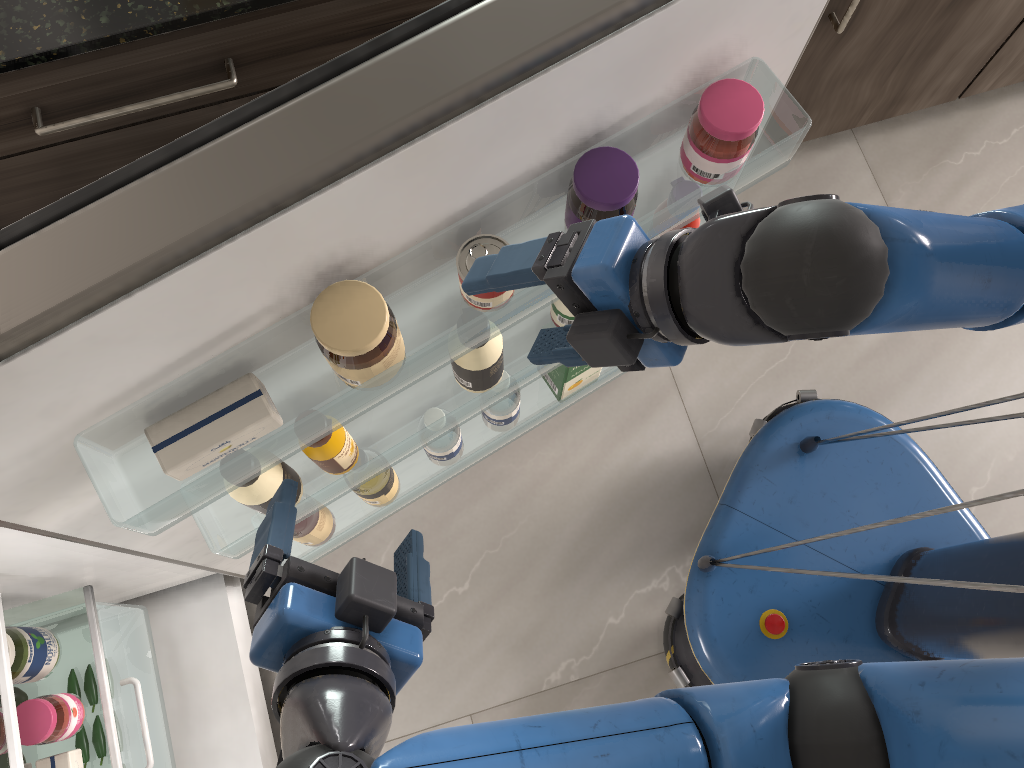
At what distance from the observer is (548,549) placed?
173.2 cm

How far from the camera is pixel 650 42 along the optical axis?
0.720 m

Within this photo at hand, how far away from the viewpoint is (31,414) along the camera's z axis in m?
0.679

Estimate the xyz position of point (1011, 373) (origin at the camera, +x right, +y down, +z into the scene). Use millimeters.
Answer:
(1063, -22, 1837)

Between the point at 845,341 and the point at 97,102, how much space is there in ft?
4.859

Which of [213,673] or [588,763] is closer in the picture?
[588,763]

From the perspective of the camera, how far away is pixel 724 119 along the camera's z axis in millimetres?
803

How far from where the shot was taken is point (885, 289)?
0.467 metres

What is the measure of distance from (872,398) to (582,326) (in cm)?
147.7

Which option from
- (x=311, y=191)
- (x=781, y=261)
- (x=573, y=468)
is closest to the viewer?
(x=781, y=261)

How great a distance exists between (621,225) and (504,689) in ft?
4.370

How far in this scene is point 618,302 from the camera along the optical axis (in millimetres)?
517

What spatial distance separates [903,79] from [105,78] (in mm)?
1463

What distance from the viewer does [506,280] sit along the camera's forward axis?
566mm

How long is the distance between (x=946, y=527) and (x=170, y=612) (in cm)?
137.9

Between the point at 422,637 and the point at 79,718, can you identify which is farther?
the point at 79,718

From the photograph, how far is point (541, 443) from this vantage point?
1793 millimetres

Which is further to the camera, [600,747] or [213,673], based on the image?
[213,673]

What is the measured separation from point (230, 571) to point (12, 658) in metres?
0.357

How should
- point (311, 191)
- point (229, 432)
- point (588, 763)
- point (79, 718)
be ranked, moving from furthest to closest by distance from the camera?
point (79, 718)
point (229, 432)
point (311, 191)
point (588, 763)

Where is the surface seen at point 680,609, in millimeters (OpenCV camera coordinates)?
(299, 400, 1531)

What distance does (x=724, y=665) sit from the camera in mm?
1415

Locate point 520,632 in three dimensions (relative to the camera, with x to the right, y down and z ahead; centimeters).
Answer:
(1.7, 48.6, 168.7)
